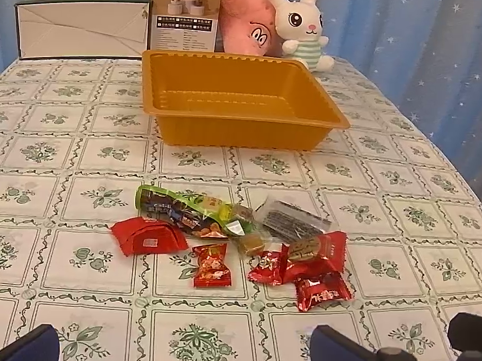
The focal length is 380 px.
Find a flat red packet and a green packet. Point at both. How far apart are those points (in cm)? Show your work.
Flat red packet: at (148, 236), depth ~ 35.5 cm
Green packet: at (190, 213), depth ~ 37.1 cm
Offset in the image plane ~ 4.4 cm
Depth offset = 37.1 - 35.5 = 1.6 cm
Distance = sqrt(offset in the image plane**2 + depth offset**2) = sqrt(4.4**2 + 1.6**2) = 4.7 cm
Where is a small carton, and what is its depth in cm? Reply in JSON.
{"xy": [187, 10], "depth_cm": 66.5}
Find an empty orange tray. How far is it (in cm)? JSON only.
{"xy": [236, 136], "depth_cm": 48.8}
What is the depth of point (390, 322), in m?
0.327
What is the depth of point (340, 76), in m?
0.779
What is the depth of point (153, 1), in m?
0.647
